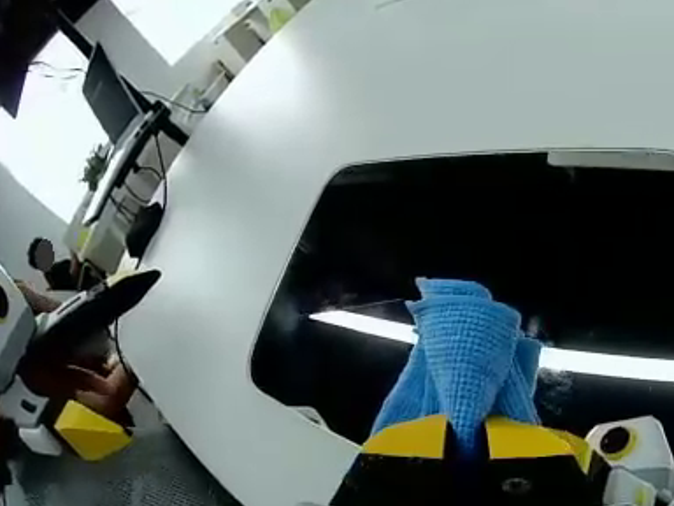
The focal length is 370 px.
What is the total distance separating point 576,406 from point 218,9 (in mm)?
5358

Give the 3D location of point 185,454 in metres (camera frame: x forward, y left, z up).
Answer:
(0.239, 0.128, -0.149)

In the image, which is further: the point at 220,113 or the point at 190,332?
the point at 220,113

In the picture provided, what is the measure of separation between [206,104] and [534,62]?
4.708 meters

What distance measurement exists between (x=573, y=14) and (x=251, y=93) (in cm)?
51.5

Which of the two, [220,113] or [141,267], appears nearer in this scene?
[141,267]

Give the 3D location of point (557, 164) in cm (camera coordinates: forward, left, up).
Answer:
(14.8, -10.2, 4.3)

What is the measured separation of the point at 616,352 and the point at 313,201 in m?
0.220

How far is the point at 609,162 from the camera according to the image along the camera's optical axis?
0.425ft

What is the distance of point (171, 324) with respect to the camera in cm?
34.9

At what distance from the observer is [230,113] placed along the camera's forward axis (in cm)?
61.0

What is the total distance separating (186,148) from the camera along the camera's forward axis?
71.4cm

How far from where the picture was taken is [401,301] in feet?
0.561

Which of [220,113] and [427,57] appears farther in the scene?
[220,113]

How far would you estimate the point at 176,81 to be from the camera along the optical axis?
404.0 centimetres

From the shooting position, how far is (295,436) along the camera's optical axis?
0.590 feet

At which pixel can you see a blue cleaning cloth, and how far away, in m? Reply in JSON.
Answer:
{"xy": [460, 352], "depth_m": 0.099}

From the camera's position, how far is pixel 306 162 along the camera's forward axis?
310 millimetres

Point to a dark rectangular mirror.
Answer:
[530,264]
